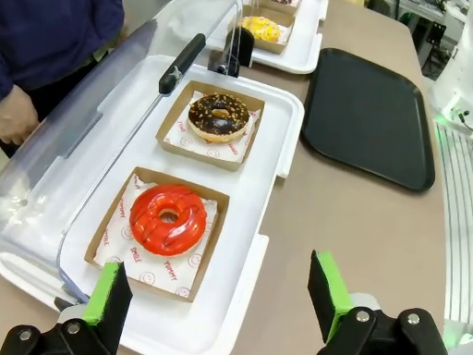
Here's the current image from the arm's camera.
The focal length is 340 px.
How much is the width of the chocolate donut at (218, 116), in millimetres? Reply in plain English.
90 millimetres, roughly.
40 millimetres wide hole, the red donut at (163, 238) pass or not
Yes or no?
no
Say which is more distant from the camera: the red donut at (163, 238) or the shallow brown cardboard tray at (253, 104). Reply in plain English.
The shallow brown cardboard tray is the farther one.
